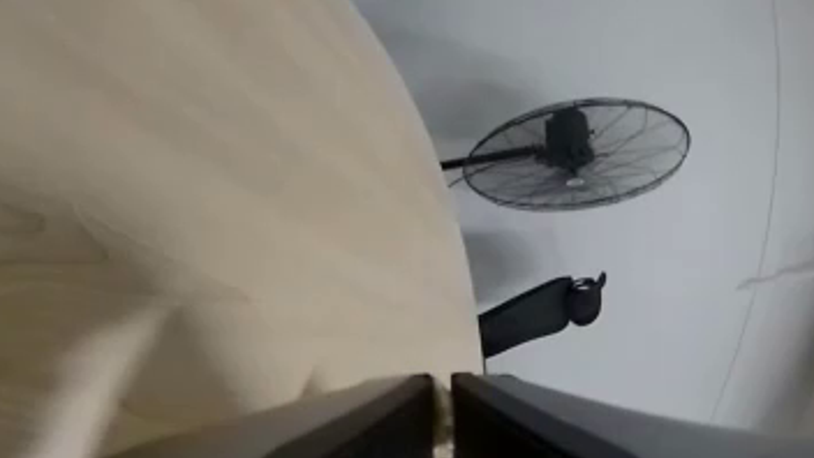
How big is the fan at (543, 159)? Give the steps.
Physical size ~ 77.0 cm
Edges: (464, 171), (689, 139)
Apparent size = sqrt((689 - 464)**2 + (171 - 139)**2) = 227 px
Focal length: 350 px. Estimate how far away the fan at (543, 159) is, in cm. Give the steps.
Depth = focal length * physical size / apparent size = 350 * 77.0 / 227 = 118.7 cm
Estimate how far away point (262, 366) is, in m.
0.16
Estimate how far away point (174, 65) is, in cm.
13.4
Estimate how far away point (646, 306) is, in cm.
168.3
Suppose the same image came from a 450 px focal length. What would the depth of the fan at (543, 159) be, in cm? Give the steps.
Depth = focal length * physical size / apparent size = 450 * 77.0 / 227 = 152.6 cm
